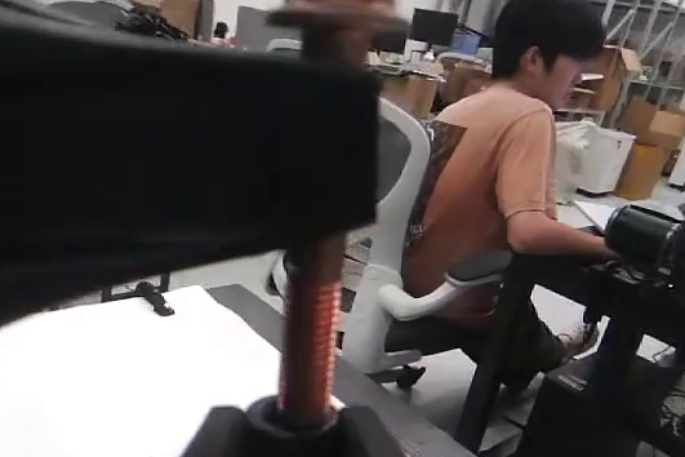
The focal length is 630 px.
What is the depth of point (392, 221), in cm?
142.6
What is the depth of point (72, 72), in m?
0.075
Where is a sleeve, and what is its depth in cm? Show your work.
Location: (524, 151)
Edge pixels: (497, 162), (549, 166)
Size in the image = √((549 − 497)² + (166 − 162)²) = 52 px
Actual size ≈ 11.2 cm
Distance from the camera = focal length × actual size ÷ size in the image = 630 × 11.2 ÷ 52 = 135.7 cm
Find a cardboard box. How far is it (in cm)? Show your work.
Location: (618, 63)
Edge pixels: (593, 97), (630, 49)
Size in the image = √((630 − 593)² + (97 − 49)²) = 61 px
Actual size ≈ 50.4 cm
Distance from the camera = focal length × actual size ÷ size in the image = 630 × 50.4 ÷ 61 = 520.5 cm
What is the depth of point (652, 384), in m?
1.747
